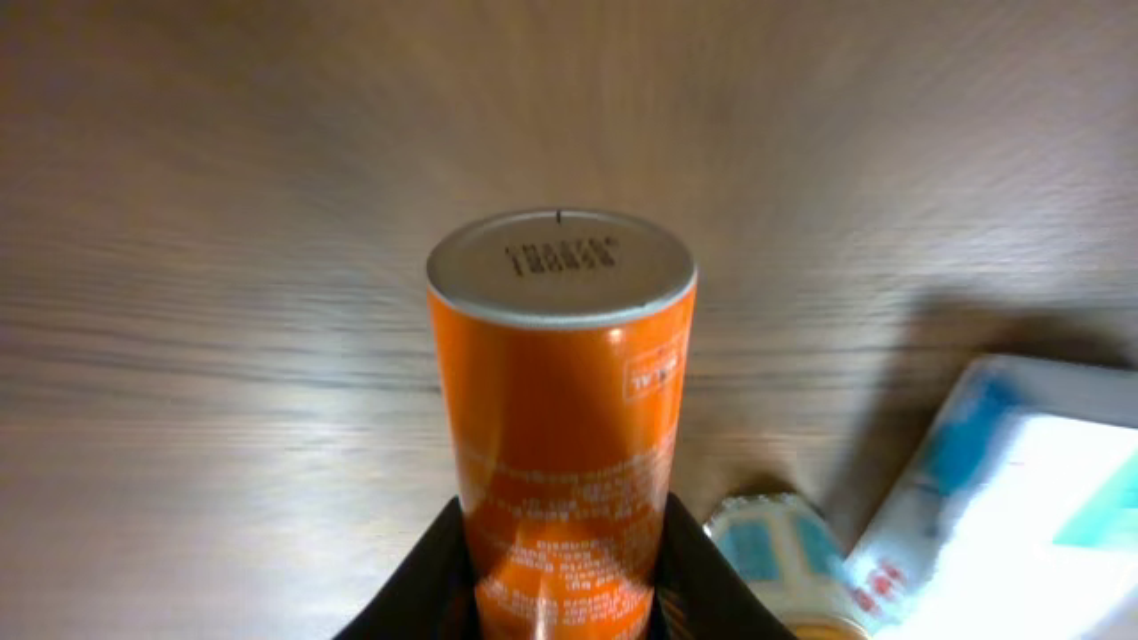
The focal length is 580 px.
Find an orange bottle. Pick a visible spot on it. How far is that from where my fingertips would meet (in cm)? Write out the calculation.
Where the fingertips would meet: at (566, 526), depth ≈ 9.5 cm
Orange bottle: at (582, 509), depth ≈ 6.1 cm
Forward = object depth - fingertip depth = 6.1 - 9.5 = -3.4 cm
Right of the fingertips ≈ 0.2 cm
Down from the fingertips ≈ -1.4 cm
Total distance = sqrt(forward^2 + right^2 + down^2) = sqrt((-3.4)^2 + 0.2^2 + (-1.4)^2) = 3.7 cm
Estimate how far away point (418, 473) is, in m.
0.182
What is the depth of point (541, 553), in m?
0.065
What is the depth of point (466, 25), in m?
0.116
